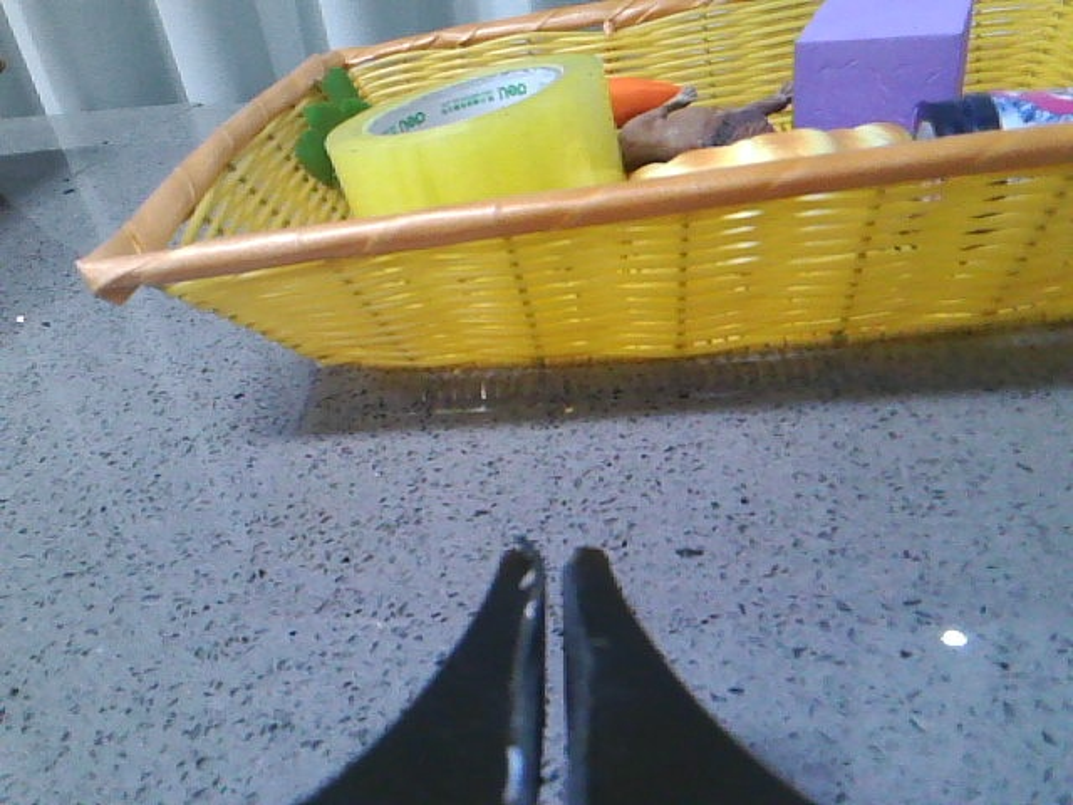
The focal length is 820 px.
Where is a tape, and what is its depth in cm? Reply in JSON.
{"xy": [478, 136], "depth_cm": 28.0}
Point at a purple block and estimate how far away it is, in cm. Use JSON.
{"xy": [881, 57], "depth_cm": 32.2}
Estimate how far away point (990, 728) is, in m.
0.148
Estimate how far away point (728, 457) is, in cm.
21.9
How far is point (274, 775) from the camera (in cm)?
15.8
